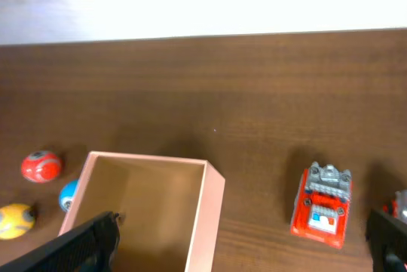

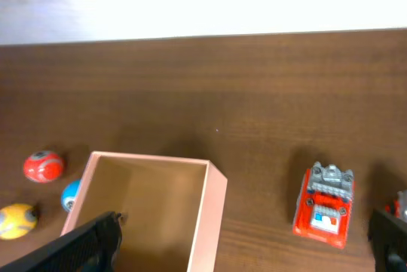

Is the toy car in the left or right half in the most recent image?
right
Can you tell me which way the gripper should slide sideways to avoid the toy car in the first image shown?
left
